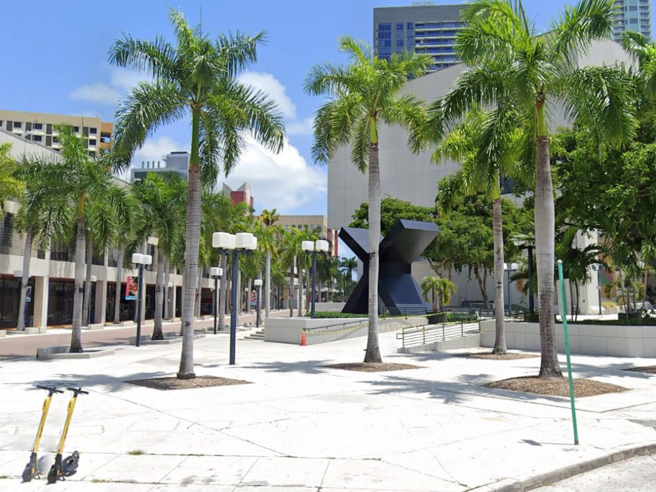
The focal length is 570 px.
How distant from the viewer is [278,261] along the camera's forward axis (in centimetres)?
6450

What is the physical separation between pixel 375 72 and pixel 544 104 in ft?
19.6

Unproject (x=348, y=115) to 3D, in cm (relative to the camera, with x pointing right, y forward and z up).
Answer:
(70, 1916, 440)

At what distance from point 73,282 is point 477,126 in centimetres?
4254

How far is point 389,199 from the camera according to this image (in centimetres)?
5594

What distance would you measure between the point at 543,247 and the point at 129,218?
15780mm

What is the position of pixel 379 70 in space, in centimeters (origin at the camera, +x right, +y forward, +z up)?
(166, 1842, 569)

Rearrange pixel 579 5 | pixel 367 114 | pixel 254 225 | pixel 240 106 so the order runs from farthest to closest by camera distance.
pixel 254 225 > pixel 367 114 > pixel 240 106 > pixel 579 5

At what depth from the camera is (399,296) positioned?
37.8 metres

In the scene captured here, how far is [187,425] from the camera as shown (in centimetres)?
923

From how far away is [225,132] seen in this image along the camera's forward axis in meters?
16.5

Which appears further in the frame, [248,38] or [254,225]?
[254,225]

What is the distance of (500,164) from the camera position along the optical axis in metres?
16.1

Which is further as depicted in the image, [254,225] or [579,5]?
[254,225]

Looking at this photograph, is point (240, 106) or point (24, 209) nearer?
point (240, 106)

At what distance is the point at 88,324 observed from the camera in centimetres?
4606

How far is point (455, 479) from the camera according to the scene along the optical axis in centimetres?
626

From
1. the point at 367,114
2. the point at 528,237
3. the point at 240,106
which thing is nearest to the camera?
the point at 240,106

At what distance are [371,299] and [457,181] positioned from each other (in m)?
7.54

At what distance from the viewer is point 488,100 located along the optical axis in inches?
560

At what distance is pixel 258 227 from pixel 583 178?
33.5 meters

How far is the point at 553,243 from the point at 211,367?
11325 mm

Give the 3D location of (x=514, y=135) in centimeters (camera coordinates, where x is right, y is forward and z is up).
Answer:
(520, 1588, 309)
